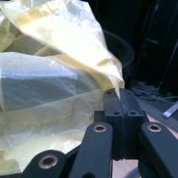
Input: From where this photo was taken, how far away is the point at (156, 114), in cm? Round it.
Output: It's roughly 172 centimetres from the lens.
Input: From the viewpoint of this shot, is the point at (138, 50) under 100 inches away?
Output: yes
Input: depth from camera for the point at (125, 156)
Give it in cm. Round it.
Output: About 8 centimetres.
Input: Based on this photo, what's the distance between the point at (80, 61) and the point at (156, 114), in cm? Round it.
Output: It comes to 180 centimetres.
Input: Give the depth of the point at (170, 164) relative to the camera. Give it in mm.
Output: Approximately 48 millimetres.
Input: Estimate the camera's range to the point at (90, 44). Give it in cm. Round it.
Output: 13 centimetres, roughly.
